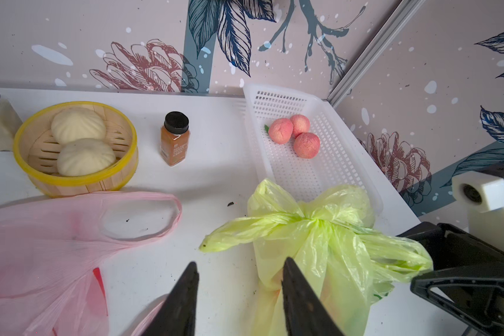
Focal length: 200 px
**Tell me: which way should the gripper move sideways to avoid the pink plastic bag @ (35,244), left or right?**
Right.

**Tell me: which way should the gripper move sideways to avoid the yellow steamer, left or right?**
Right.

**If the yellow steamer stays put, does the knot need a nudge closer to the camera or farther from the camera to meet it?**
Farther.

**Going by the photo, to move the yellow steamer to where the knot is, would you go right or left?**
Right.

